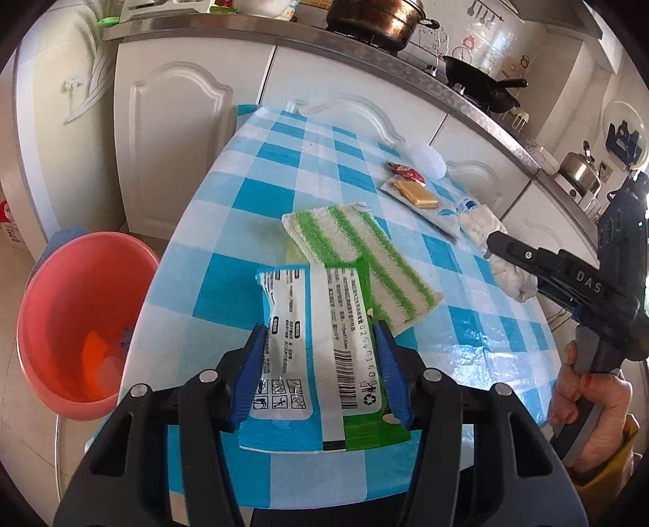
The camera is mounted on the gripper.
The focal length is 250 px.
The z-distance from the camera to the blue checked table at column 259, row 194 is 237 mm.
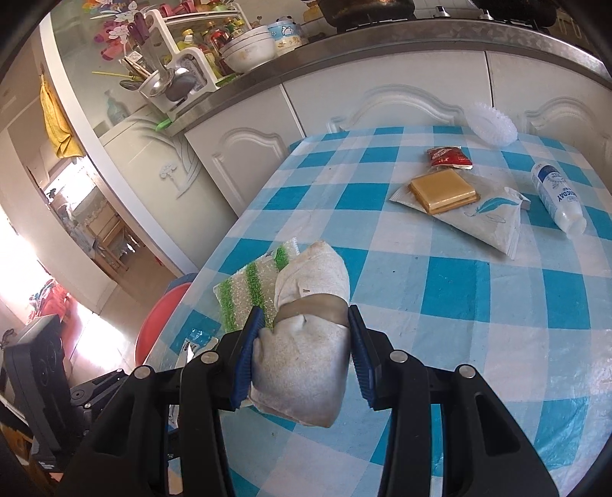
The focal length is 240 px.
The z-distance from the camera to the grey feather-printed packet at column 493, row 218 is 161 mm.
